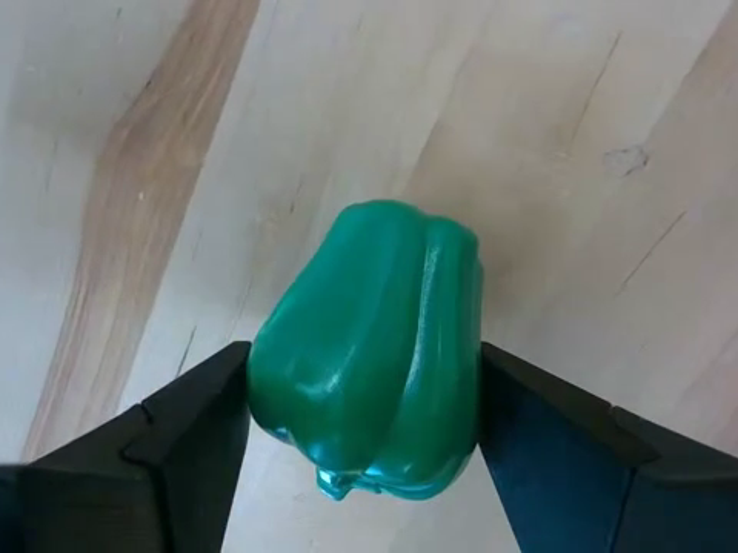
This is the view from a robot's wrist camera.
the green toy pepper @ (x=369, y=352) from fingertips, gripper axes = 2 mm to the left, 12 mm up, 16 mm back.
